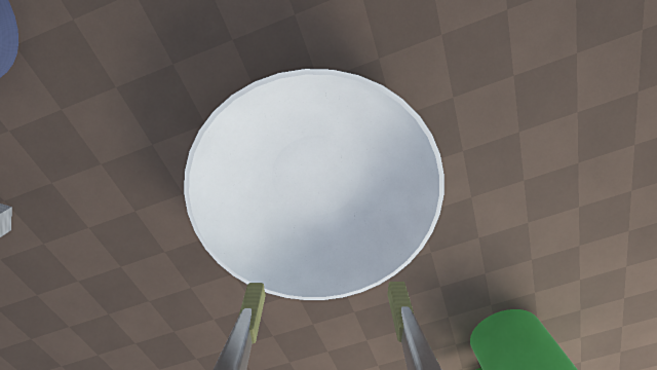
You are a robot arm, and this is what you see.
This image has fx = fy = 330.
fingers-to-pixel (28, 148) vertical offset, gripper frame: Up by 0.9 inches
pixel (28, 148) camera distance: 9.6 inches
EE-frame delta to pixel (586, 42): Right by 7.2 inches; up by 3.7 inches; forward by 5.4 inches
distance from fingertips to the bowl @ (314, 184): 4.9 inches
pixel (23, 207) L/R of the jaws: Left
